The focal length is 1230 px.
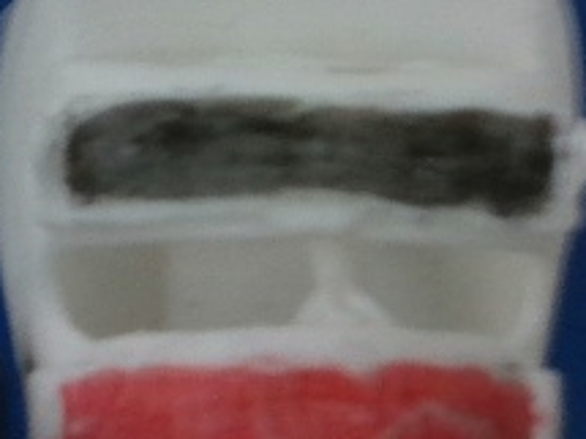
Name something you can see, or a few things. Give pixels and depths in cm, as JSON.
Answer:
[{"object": "shoe", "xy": [301, 151], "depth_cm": 10.0}]

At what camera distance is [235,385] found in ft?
0.319

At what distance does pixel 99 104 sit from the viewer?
10.0 cm

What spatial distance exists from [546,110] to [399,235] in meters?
0.017

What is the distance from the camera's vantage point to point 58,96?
10.2 centimetres

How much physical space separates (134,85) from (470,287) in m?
0.034

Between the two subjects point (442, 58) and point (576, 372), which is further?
point (576, 372)

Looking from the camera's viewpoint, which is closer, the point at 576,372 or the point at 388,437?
the point at 388,437

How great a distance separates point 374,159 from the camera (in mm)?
101

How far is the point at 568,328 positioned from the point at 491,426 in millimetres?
45

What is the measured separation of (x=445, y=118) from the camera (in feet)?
0.334

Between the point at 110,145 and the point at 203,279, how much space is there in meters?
0.014

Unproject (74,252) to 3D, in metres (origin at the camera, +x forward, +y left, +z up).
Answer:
(0.103, 0.018, -0.003)

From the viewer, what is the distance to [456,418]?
0.100m

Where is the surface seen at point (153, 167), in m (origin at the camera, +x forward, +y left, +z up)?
(0.100, 0.011, 0.004)

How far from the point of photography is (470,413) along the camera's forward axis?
0.100 metres

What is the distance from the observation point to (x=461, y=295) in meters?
0.107
